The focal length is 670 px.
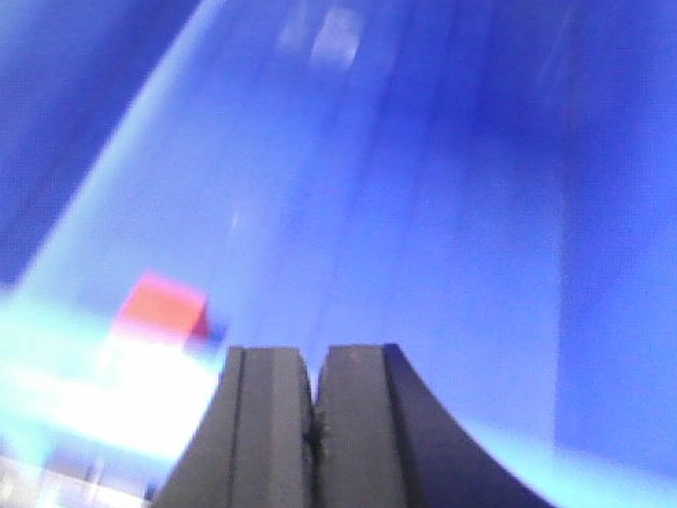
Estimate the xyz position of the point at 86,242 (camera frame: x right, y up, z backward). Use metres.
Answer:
(-0.144, 0.007, -0.382)

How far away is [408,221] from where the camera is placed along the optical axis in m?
0.41

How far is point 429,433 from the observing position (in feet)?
0.29

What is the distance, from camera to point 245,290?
0.38 m

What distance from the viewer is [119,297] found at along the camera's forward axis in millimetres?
367

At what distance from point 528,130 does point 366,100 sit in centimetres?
11.4

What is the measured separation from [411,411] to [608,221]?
299mm

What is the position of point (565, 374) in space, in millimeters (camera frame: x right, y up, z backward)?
(116, -61, -356)

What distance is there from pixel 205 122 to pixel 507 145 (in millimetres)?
204

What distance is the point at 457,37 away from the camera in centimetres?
52.1

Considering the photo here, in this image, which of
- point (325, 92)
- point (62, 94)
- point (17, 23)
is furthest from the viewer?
point (325, 92)

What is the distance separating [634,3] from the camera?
1.372 ft

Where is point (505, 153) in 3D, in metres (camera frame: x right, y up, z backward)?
(0.112, 0.068, -0.454)

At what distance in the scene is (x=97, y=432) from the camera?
18.4cm

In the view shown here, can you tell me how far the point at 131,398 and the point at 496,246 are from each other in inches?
11.27

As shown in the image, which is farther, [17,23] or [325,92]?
[325,92]

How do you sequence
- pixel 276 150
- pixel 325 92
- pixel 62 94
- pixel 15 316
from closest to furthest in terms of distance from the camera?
pixel 15 316, pixel 62 94, pixel 276 150, pixel 325 92

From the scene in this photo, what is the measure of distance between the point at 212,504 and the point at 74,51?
1.261 ft

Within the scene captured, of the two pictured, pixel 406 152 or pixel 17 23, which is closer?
pixel 17 23

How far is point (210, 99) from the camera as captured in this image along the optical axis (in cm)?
45.8

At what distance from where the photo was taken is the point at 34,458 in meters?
0.29

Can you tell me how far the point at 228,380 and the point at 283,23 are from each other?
45.6 cm

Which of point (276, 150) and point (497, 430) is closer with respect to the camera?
point (497, 430)
